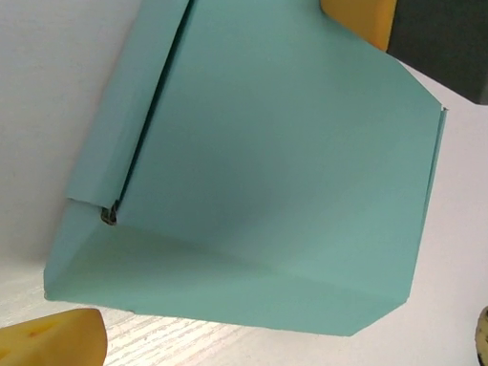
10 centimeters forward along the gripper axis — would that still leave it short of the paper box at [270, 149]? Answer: no
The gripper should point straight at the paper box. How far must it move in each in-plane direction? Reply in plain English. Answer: Pointing the fingers straight at the paper box calls for a shift of 0.8 centimeters to the left and 2.6 centimeters up.
